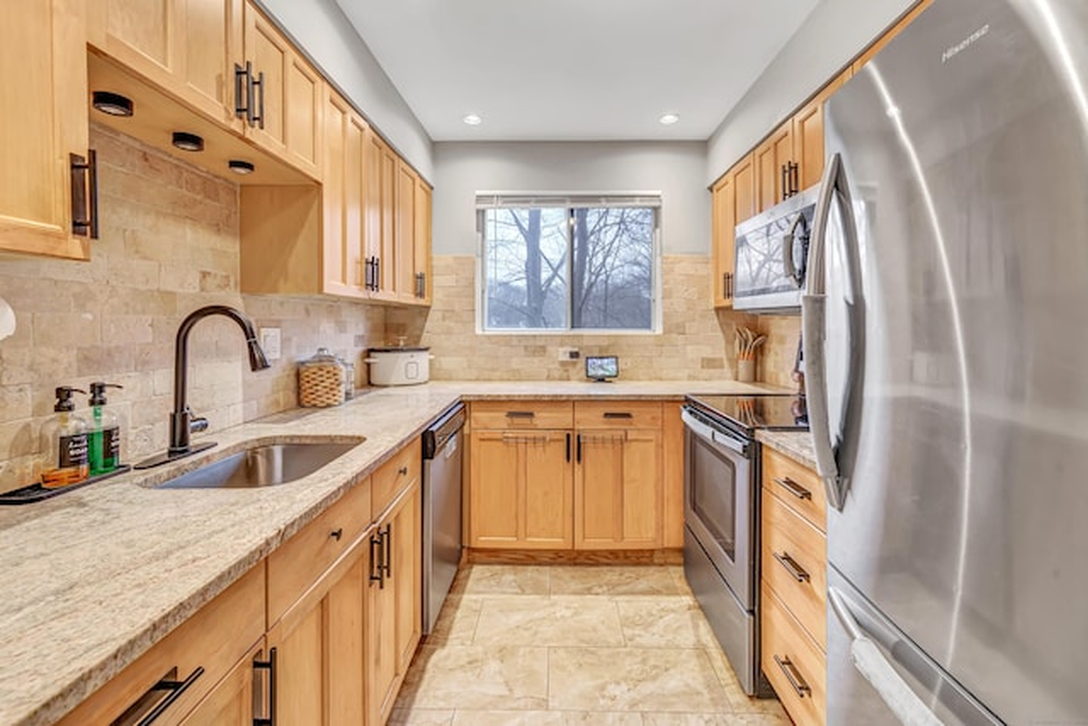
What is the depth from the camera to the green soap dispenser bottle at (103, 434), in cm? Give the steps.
Edges: (105, 382), (102, 474)
Physical size parallel to the image plane ~ 22.2 cm
Size in pixels = sqrt((105 - 102)**2 + (474 - 382)**2) = 92 px
Focal length ~ 530 px
Distance = focal length * physical size / size in pixels = 530 * 22.2 / 92 = 127.9 cm
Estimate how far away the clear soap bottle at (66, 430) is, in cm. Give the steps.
Edges: (64, 385), (64, 486)
Physical size parallel to the image plane ~ 22.7 cm
Size in pixels = 486 - 385 = 101 px
Distance = focal length * physical size / size in pixels = 530 * 22.7 / 101 = 119.1 cm
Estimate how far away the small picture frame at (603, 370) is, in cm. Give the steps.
Edges: (584, 368), (619, 368)
Physical size parallel to the image plane ~ 21.9 cm
Size in pixels = 619 - 584 = 35 px
Distance = focal length * physical size / size in pixels = 530 * 21.9 / 35 = 331.6 cm
